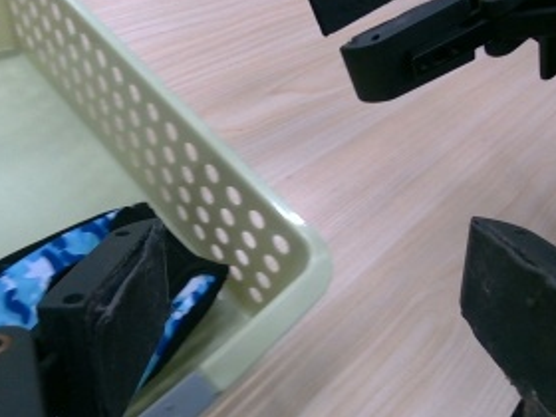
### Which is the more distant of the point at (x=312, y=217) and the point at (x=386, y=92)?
the point at (x=312, y=217)

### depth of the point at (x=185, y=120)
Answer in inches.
about 7.5 inches

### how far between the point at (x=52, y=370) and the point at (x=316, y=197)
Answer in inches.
about 9.3 inches

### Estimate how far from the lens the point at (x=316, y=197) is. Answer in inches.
about 11.5 inches

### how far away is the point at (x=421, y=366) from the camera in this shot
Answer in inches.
about 9.3 inches

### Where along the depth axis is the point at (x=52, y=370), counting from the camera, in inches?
about 2.5 inches

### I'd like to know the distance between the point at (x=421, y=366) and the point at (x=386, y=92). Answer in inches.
about 6.4 inches

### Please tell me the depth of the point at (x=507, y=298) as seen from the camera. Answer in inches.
about 3.2 inches

